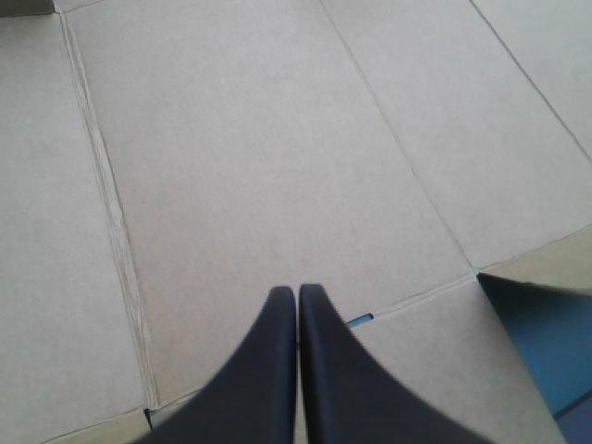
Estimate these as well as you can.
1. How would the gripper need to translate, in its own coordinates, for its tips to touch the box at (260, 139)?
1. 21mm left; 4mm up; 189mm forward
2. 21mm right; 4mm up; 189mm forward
1
